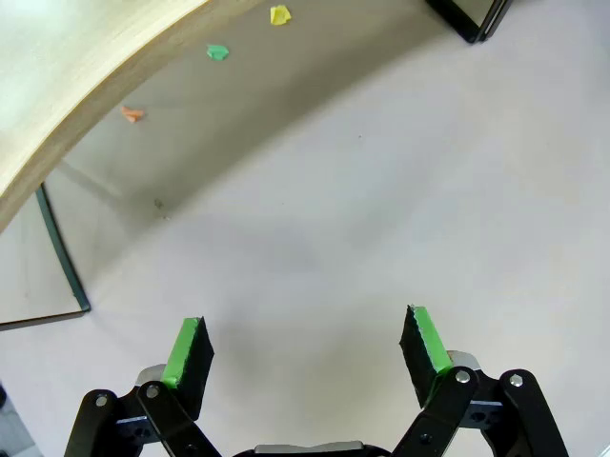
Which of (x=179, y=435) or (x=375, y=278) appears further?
(x=375, y=278)

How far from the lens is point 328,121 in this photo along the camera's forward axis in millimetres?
241

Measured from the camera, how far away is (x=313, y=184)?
23.9cm

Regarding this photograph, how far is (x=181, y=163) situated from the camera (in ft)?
0.824

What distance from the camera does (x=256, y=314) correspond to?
0.237 m

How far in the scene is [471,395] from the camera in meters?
0.084

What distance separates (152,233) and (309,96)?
15.9 centimetres

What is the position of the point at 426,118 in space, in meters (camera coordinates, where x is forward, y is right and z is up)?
(0.234, 0.088, 0.084)

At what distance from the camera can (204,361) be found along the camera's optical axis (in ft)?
0.416

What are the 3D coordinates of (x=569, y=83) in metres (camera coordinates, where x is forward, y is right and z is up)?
(0.221, 0.233, 0.133)

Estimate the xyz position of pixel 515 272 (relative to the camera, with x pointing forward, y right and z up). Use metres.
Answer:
(0.219, 0.152, -0.028)

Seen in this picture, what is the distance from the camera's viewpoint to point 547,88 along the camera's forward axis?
8.80 inches

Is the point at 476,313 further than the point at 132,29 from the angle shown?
Yes

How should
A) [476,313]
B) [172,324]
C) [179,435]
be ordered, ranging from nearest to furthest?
[179,435] < [476,313] < [172,324]

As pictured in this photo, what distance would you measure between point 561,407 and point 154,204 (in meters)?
0.374

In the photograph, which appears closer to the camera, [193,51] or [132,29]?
[132,29]

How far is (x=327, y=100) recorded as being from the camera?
0.795 feet

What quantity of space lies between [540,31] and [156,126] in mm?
354

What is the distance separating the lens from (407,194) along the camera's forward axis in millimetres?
232

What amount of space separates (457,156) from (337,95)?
9.8cm

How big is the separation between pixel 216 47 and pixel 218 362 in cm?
25.3

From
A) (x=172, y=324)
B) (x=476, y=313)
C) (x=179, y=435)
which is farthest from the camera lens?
(x=172, y=324)

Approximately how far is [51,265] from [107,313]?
0.259 ft
